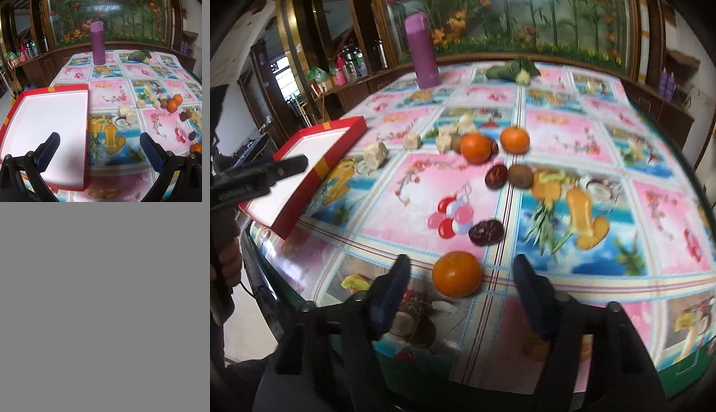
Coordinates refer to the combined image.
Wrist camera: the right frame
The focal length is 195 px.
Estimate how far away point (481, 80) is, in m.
0.45
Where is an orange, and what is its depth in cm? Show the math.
Pixel: (457, 278)
Edges: (431, 274), (483, 274)
Size in the image = 483 - 431 = 52 px
True size ≈ 3.1 cm
Distance from the camera = focal length · true size / size in the image = 195 · 3.1 / 52 = 11.6 cm
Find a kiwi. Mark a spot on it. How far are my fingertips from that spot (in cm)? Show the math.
Where the fingertips would meet: at (461, 263), depth ≈ 12.9 cm
Kiwi: at (521, 175), depth ≈ 16.9 cm
Forward = object depth - fingertip depth = 16.9 - 12.9 = 4.0 cm
Right of the fingertips ≈ 5.4 cm
Down from the fingertips ≈ -6.7 cm
Straight-line distance = √(forward² + right² + down²) = √(4.0² + 5.4² + (-6.7)²) = 9.5 cm
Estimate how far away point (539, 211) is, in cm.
16.2
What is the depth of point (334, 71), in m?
1.31
